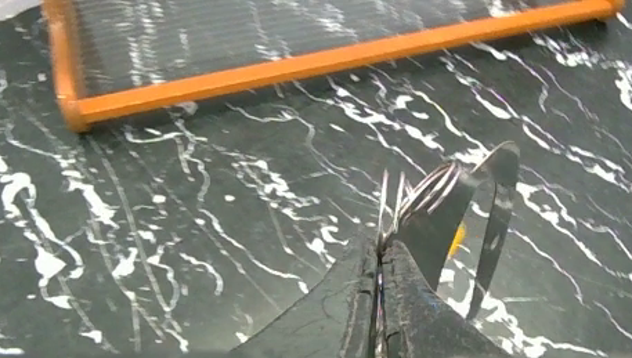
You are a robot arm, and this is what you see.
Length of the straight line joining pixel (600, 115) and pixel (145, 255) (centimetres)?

About 37.3 cm, straight-line.

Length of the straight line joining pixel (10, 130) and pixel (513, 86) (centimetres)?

About 40.2 cm, straight-line.

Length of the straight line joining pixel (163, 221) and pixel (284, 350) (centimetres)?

About 35.9 cm, straight-line.

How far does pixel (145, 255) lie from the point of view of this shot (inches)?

It's 16.1 in away.

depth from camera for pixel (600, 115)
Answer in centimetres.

Roughly 48.0 cm.

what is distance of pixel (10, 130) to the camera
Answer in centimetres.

47.6 cm from the camera.

